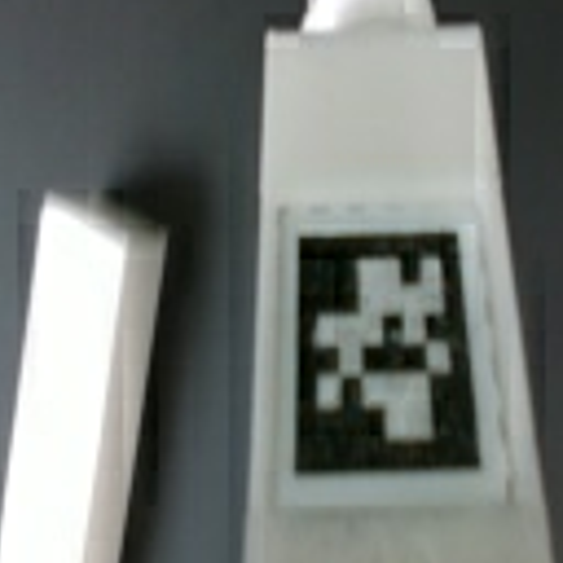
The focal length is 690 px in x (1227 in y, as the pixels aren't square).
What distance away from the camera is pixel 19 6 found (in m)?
0.200

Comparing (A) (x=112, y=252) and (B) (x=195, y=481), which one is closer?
(A) (x=112, y=252)

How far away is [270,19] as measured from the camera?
189 mm

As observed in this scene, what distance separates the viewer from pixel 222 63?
7.56 inches

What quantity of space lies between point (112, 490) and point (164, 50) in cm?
6.8

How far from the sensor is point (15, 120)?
20.1 centimetres

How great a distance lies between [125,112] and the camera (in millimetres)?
197

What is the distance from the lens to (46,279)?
6.89 inches

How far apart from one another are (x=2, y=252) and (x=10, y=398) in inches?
0.92

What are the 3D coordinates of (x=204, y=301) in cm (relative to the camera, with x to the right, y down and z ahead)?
(-2.1, 0.3, 19.6)

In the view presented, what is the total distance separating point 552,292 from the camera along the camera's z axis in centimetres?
18.1

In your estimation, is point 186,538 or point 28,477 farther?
point 186,538

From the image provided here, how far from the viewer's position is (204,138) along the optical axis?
0.194 meters

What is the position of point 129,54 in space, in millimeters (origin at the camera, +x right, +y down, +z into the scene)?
(-41, -34, 196)

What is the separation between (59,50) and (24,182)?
0.023 m

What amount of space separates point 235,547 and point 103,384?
1.89 inches

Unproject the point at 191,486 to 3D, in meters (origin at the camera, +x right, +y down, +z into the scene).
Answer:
(-0.026, 0.033, 0.198)

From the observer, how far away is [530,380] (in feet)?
0.602

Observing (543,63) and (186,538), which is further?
(186,538)

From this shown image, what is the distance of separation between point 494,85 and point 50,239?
0.114 m

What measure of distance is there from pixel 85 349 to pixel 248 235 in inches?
1.81
